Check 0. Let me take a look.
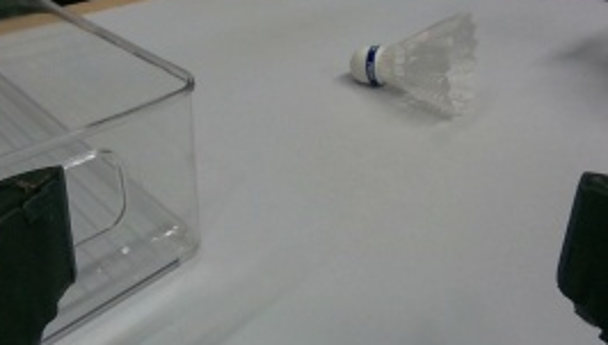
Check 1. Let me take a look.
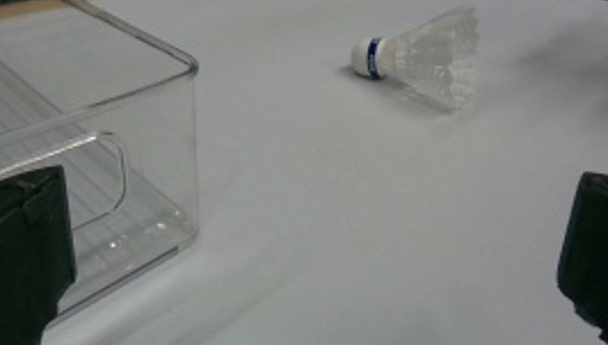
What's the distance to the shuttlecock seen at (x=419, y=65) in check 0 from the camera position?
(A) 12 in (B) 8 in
(A)
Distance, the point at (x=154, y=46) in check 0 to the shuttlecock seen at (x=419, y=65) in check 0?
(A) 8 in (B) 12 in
(A)
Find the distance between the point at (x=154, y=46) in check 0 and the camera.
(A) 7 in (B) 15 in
(B)
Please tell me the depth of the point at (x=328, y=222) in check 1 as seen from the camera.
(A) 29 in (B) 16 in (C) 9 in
(C)
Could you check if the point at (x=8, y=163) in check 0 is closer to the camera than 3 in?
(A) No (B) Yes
(A)
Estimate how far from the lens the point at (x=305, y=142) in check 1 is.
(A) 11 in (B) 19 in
(A)
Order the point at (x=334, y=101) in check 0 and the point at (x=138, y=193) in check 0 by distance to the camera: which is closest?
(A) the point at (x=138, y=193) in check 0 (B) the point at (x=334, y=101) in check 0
(A)
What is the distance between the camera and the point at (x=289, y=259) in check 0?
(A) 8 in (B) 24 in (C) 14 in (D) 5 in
(A)
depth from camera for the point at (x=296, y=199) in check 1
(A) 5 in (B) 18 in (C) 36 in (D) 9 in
(D)
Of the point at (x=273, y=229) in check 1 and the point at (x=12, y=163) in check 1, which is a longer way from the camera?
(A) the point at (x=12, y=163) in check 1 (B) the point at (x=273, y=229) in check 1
(B)
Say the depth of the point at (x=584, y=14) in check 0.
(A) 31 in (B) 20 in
(B)
